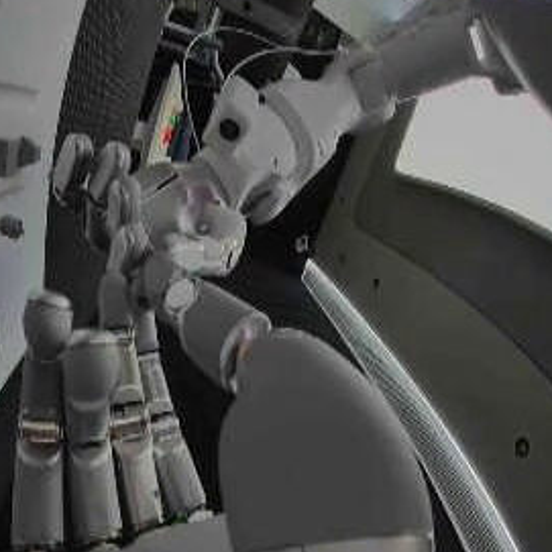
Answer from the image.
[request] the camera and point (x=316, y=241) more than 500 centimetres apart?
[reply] no
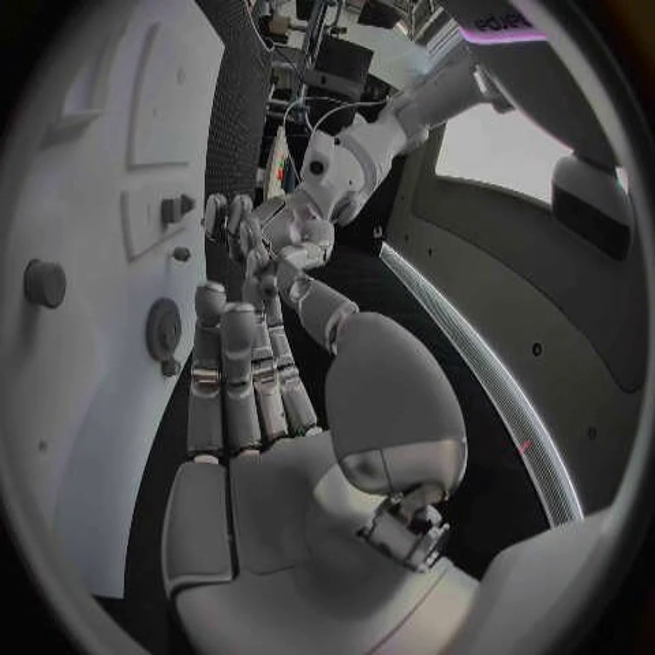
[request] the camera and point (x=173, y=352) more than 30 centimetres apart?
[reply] no
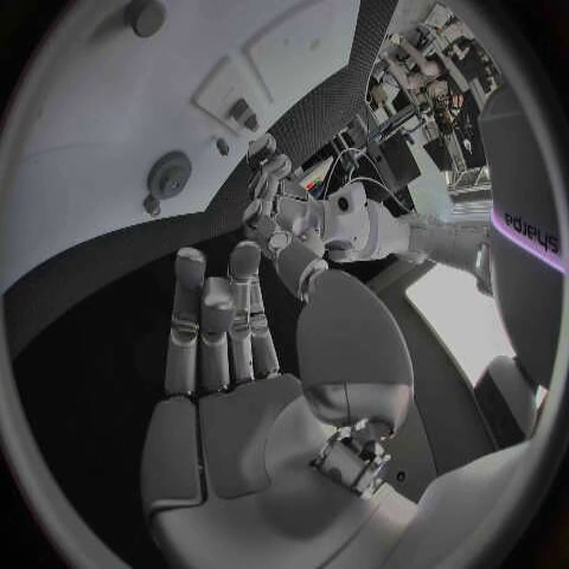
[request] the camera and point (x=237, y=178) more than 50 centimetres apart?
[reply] no
